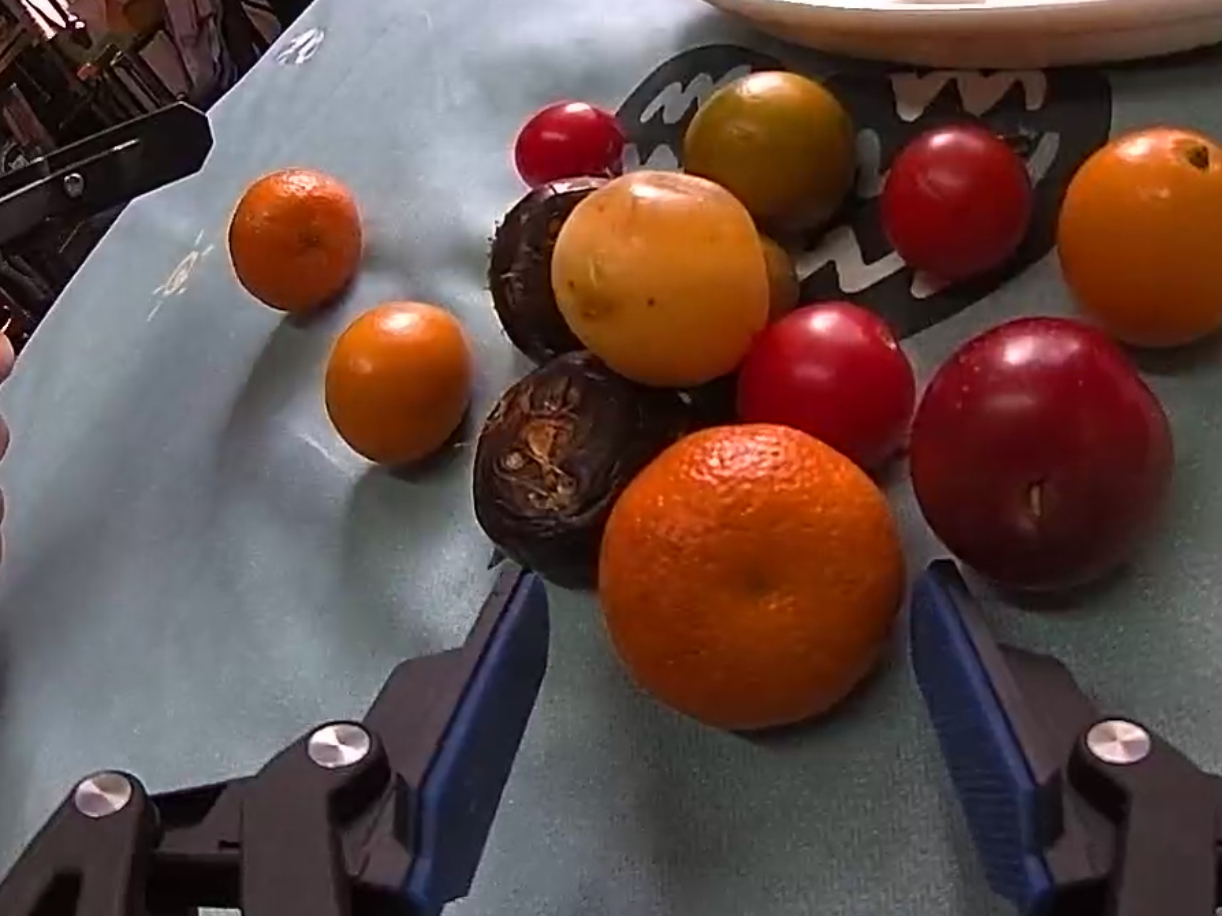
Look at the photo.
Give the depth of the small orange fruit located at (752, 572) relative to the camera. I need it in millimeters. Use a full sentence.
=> The z-distance from the camera to the small orange fruit located at (752, 572) is 107mm.
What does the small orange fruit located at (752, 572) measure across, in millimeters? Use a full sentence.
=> A grasp on the small orange fruit located at (752, 572) requires a jaw opening of about 42mm.
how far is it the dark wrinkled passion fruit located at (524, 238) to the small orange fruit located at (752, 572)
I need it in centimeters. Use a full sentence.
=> As the crow flies, the dark wrinkled passion fruit located at (524, 238) to the small orange fruit located at (752, 572) is 9.2cm.
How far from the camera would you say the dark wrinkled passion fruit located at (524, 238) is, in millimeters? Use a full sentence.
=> The depth of the dark wrinkled passion fruit located at (524, 238) is 168mm.
